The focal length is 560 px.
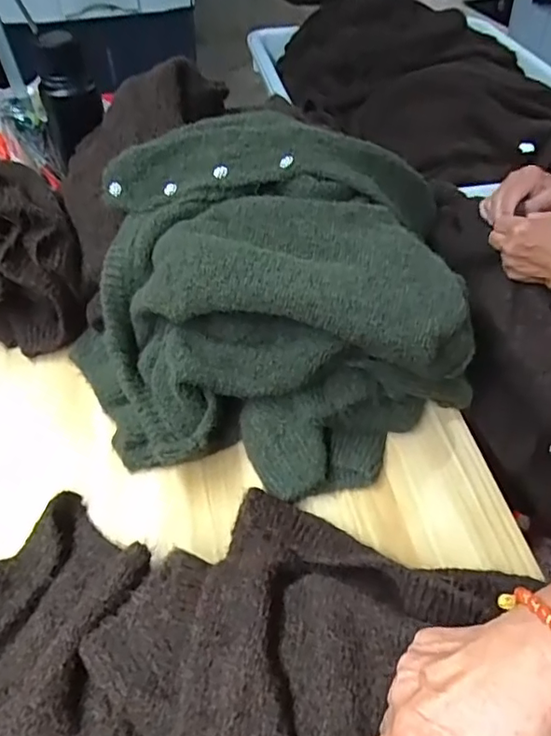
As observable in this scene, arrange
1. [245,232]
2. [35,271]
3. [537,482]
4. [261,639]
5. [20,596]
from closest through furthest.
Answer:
[261,639] < [20,596] < [245,232] < [35,271] < [537,482]

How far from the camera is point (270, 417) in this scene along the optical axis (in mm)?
581

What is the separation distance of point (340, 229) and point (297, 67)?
0.867 meters

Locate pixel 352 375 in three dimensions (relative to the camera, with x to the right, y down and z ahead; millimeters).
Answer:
(78, 8, 565)

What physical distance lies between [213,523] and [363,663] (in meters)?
0.199

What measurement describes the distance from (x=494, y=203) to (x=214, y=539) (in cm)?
52.3

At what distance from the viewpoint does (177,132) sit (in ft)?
2.060

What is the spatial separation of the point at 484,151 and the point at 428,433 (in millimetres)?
721

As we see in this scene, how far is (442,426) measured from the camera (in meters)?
0.617

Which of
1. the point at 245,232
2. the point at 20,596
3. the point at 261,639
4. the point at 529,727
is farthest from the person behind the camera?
the point at 245,232

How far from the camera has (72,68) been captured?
0.765 metres

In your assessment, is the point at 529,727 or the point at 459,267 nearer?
the point at 529,727

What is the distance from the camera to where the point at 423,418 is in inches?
24.34

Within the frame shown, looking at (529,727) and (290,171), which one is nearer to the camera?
(529,727)

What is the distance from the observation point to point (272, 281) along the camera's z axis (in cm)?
50.7

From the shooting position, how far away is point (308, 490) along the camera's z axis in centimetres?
55.7

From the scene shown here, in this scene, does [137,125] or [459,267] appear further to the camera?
[459,267]

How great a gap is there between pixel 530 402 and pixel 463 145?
62.1cm

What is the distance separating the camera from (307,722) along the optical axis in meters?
0.396

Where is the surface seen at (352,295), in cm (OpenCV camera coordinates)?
(7.0, -6.6, 51.1)

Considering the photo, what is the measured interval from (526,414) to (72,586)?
0.513m

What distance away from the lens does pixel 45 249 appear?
0.648 metres

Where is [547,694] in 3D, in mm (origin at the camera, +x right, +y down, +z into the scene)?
(134, 160, 271)
